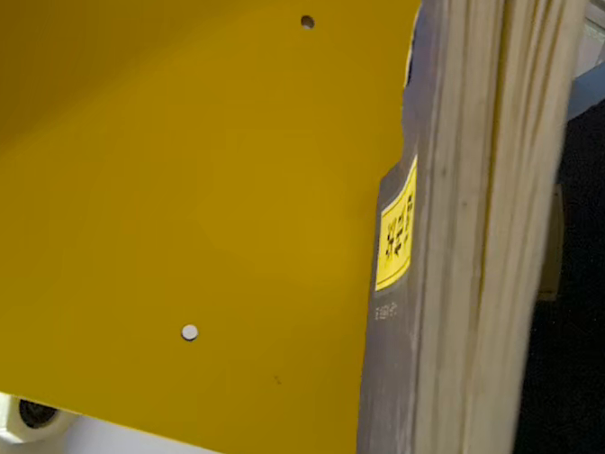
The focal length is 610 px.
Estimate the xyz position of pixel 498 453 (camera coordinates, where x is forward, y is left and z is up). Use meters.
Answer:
(0.070, -0.024, -0.025)

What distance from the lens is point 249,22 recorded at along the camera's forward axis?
0.261 m

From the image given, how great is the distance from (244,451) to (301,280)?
0.066 meters

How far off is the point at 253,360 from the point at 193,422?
0.098 feet

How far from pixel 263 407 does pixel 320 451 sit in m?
0.029

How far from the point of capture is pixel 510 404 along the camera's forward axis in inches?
2.76

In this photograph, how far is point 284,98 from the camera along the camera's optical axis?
26.1cm

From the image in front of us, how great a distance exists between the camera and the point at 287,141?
260 mm

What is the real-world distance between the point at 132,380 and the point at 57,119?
0.095 m

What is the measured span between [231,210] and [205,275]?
0.026m

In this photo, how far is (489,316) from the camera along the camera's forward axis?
7.1cm

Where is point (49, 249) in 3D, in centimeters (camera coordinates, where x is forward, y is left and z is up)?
(24.6, 8.7, -0.7)

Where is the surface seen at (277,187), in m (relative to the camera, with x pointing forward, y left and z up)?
(0.258, 0.007, 0.015)

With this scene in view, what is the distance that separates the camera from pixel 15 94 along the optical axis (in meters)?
0.248

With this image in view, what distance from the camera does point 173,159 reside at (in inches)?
9.99

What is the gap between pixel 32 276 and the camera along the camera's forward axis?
0.244m

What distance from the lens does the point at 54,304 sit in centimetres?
24.4

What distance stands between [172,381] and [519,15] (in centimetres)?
20.4
